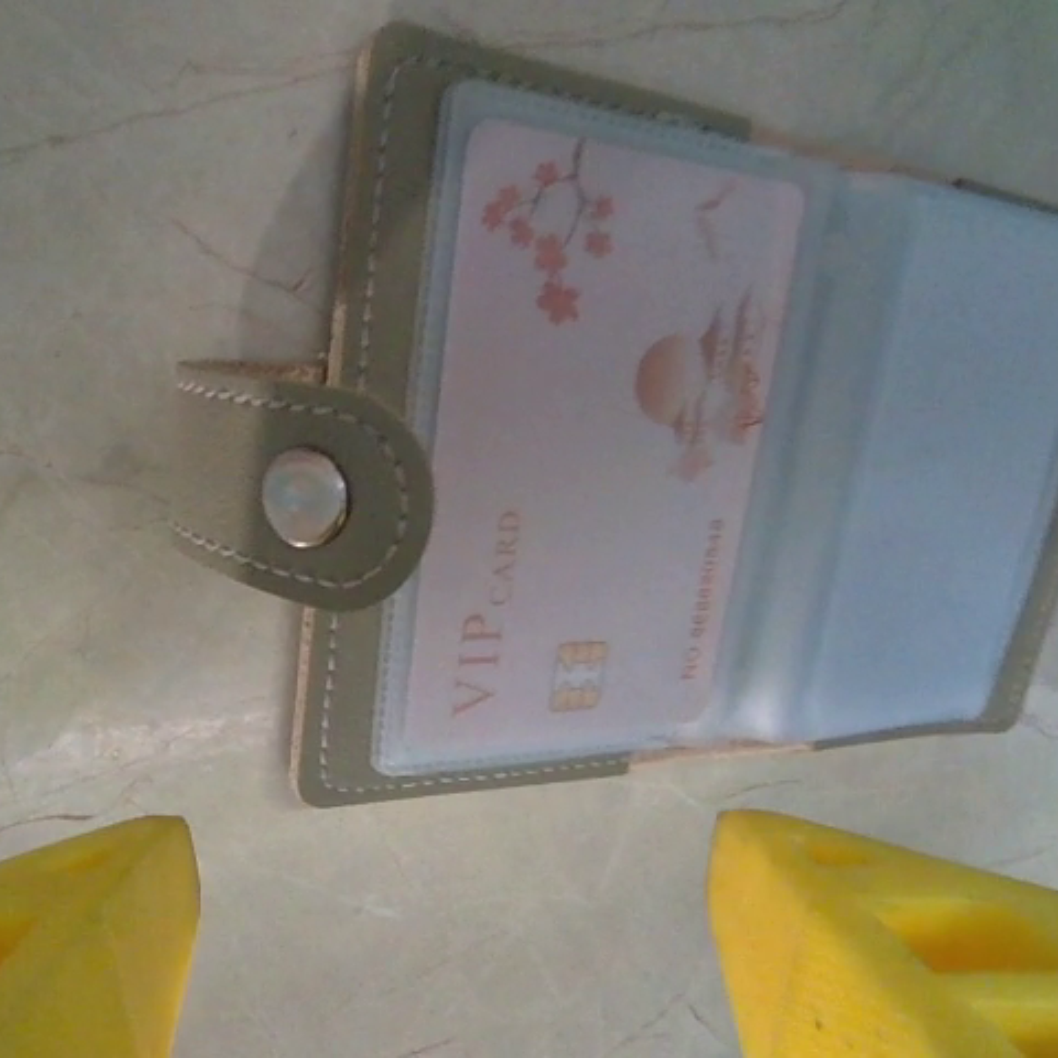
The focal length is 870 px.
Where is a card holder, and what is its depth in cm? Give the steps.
Position in the image: (649, 373)
Edges: (545, 780), (728, 115)
Size in the image = √((728 - 545)² + (780 - 115)²) = 690 px
Real size ≈ 10.5 cm
Depth = focal length · real size / size in the image = 870 · 10.5 / 690 = 13.2 cm
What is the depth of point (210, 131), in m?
0.101
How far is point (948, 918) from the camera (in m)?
0.070
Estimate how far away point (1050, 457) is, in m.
0.164
